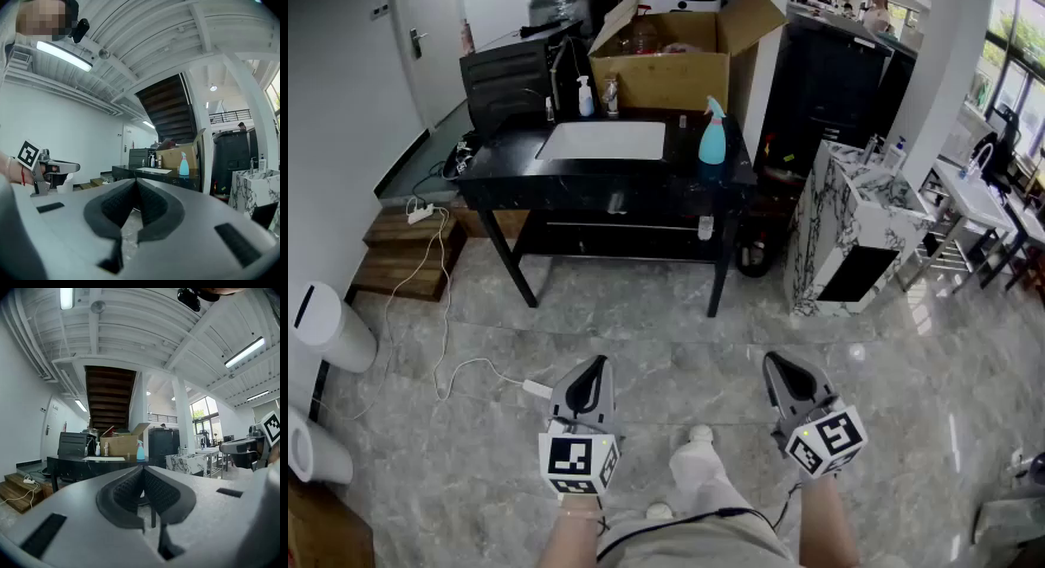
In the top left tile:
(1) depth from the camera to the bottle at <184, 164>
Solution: Somewhere near 0.65 metres.
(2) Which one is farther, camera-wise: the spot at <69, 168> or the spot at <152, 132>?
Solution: The spot at <152, 132> is the more distant one.
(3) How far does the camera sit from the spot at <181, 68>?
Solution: Approximately 1.23 metres.
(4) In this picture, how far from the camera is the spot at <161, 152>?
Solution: It's roughly 1.16 metres from the lens.
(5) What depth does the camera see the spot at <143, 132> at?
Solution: Roughly 4.54 metres from the viewpoint.
